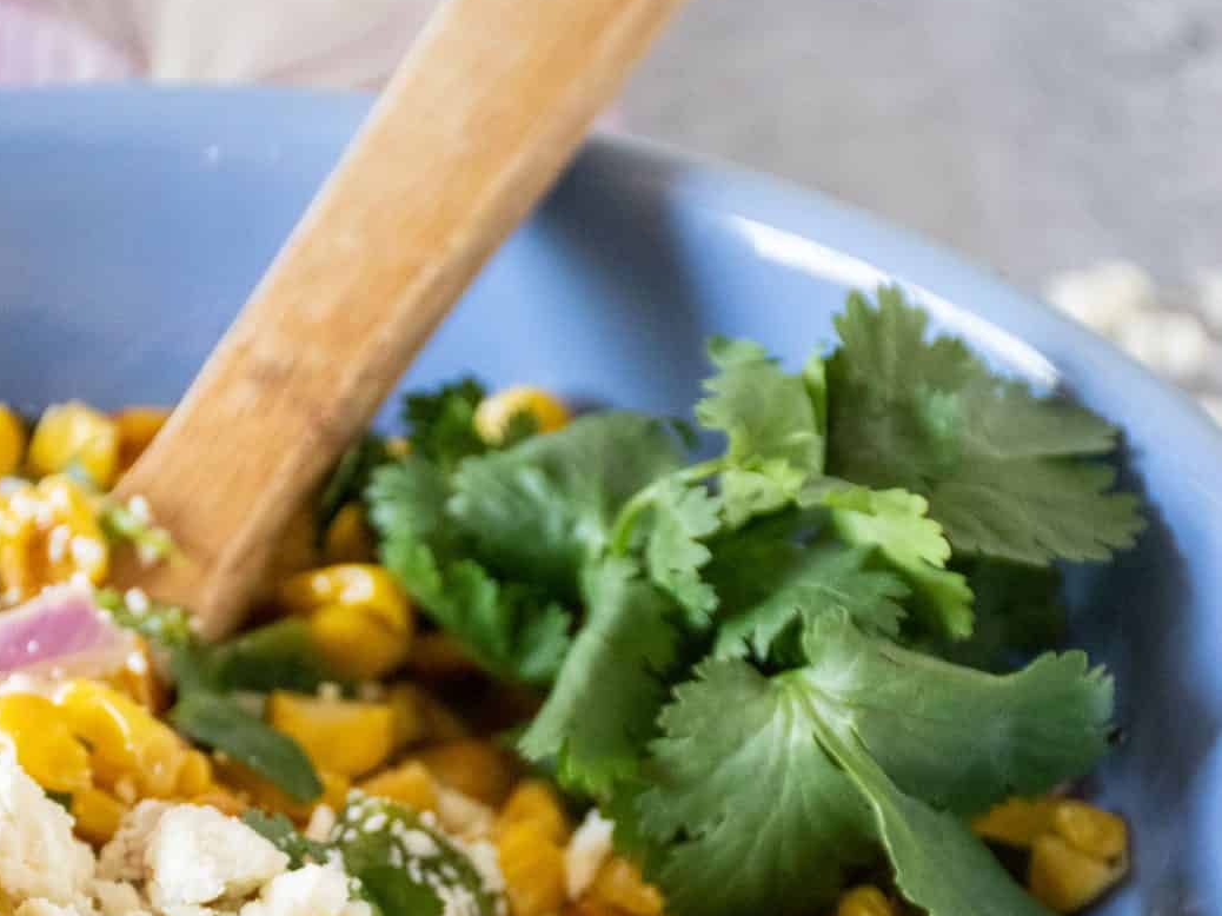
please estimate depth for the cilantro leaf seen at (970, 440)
27.9 centimeters

